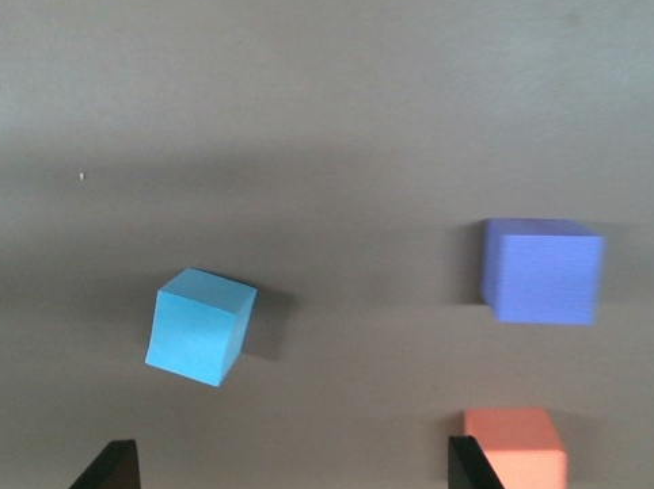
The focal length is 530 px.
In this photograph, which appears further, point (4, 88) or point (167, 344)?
point (4, 88)

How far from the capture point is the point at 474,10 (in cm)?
35.8

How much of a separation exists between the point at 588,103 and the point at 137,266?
0.365m

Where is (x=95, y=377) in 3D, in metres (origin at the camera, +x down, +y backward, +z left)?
(0.119, -0.467, 0.207)

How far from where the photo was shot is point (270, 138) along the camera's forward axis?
0.397 meters

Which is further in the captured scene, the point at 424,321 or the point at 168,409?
the point at 168,409

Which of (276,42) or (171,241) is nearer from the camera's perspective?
(276,42)

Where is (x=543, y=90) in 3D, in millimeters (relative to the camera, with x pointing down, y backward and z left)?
(-108, -365, -151)

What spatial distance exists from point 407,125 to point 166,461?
36.8 cm

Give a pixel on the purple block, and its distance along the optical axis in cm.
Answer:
(540, 270), 33.7 cm

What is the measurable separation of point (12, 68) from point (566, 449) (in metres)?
0.540

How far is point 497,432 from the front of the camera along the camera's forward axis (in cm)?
39.9

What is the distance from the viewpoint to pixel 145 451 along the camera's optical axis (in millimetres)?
480

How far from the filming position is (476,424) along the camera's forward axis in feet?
1.349

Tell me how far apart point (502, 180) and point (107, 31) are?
311 millimetres

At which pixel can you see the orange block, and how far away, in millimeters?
[516, 455], 373 millimeters

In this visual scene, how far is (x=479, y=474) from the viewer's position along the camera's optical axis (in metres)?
0.123

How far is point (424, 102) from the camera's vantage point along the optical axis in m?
0.377

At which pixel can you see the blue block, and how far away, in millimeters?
(201, 325), 373 millimeters

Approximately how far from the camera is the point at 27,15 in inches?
15.53
